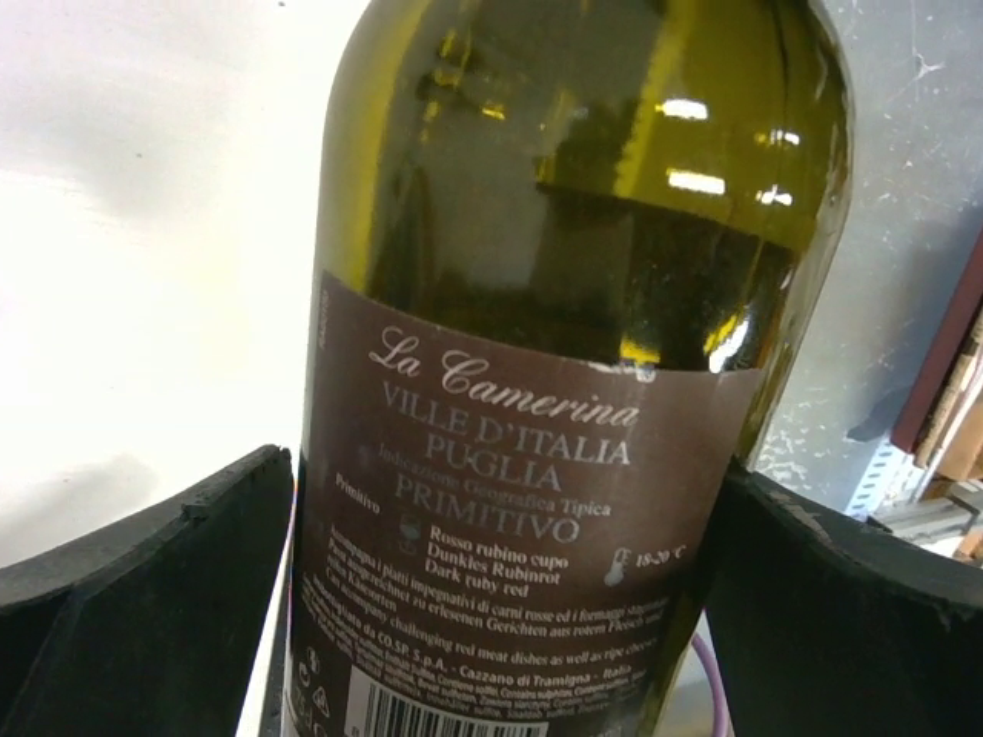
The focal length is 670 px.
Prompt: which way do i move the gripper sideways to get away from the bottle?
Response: left

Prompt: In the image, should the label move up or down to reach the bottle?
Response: up

